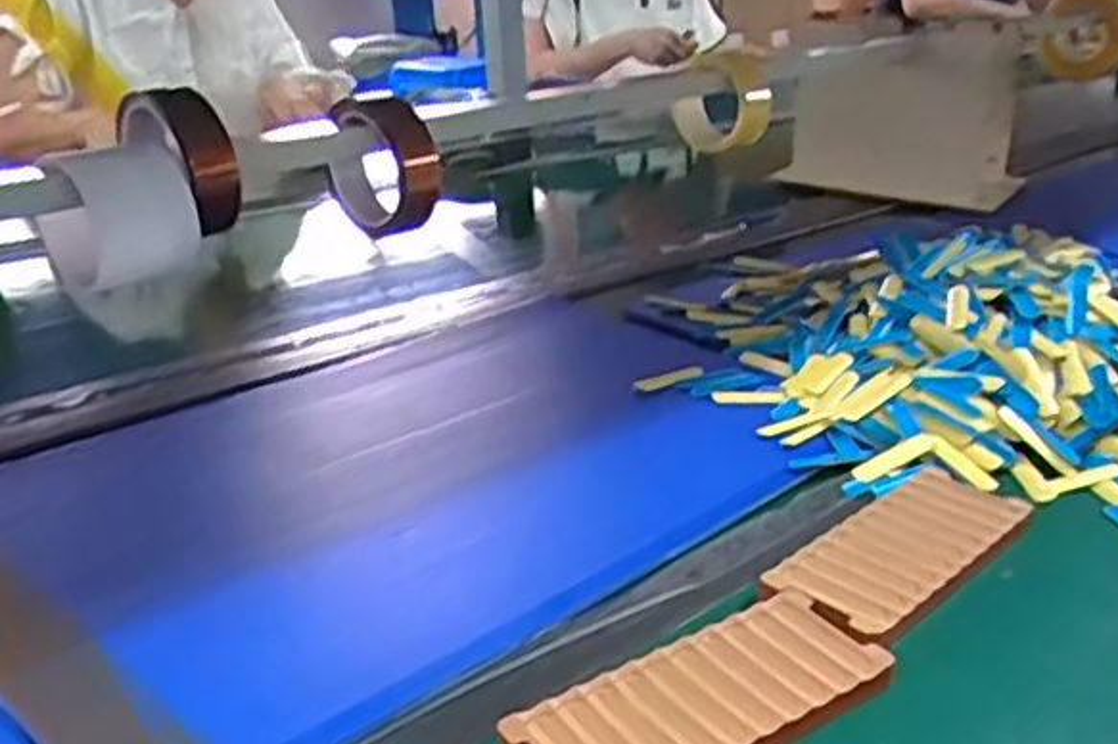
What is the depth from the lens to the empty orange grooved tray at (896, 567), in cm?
61.3
